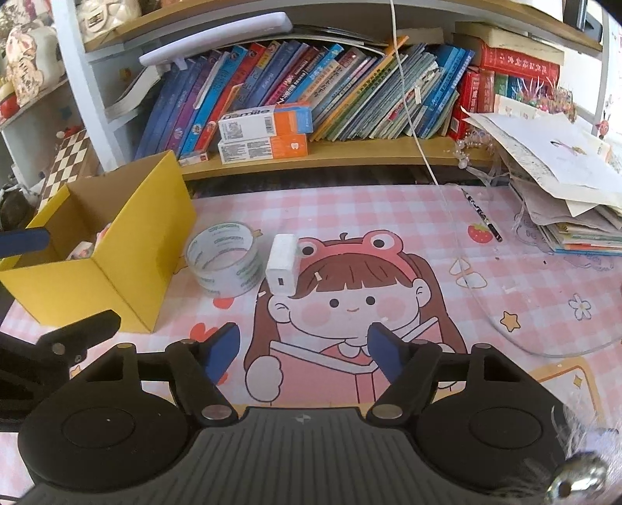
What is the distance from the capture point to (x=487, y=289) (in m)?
0.279

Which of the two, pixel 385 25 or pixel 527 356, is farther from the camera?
pixel 385 25

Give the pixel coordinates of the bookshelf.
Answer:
[311, 155]

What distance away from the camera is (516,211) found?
1.201 feet

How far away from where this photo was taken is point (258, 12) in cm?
39.4

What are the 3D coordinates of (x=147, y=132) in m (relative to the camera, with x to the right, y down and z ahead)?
(-0.306, -0.252, 0.479)

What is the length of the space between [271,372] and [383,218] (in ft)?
0.826

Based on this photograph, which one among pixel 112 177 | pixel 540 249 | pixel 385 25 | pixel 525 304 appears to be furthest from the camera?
pixel 385 25

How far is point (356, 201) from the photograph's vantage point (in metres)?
0.418

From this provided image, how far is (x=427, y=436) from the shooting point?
0.046 m

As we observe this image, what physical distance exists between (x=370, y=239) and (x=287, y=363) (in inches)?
7.42

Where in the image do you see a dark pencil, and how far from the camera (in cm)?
(482, 216), 36.2 cm

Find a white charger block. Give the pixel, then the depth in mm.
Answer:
[281,264], 286 mm

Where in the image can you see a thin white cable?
(422, 155)

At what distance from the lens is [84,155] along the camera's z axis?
42.3 centimetres

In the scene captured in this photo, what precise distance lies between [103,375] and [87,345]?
7.4 cm

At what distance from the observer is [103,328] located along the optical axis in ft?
0.415

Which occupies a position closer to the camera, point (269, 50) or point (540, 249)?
point (540, 249)

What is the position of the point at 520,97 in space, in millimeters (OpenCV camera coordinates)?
(411, -303, 363)

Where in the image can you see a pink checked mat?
[389,218]

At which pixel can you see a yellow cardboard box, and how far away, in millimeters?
(128, 249), 259 millimeters

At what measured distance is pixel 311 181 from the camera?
49.6cm

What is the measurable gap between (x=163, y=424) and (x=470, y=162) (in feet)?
1.670
